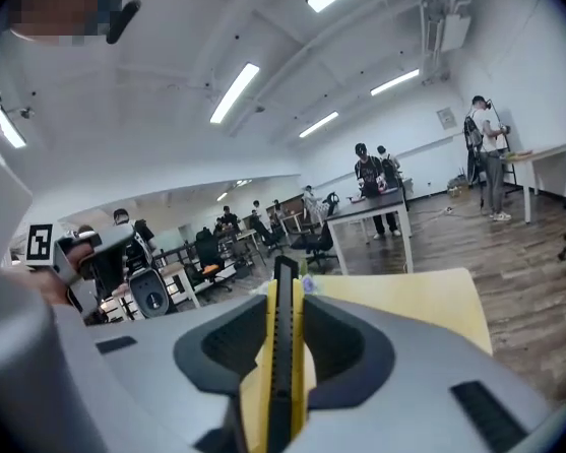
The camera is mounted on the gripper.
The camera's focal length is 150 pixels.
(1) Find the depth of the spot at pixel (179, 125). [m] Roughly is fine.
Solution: About 2.60 meters from the camera.
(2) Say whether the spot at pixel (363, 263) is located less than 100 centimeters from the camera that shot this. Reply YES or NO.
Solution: NO
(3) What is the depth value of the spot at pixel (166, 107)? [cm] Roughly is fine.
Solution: Maybe 199 centimeters.
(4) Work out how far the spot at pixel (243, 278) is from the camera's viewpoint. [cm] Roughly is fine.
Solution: Roughly 284 centimeters from the viewpoint.
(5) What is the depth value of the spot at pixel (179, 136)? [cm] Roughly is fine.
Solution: Around 269 centimeters.
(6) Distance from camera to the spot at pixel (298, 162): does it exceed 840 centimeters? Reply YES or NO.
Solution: NO
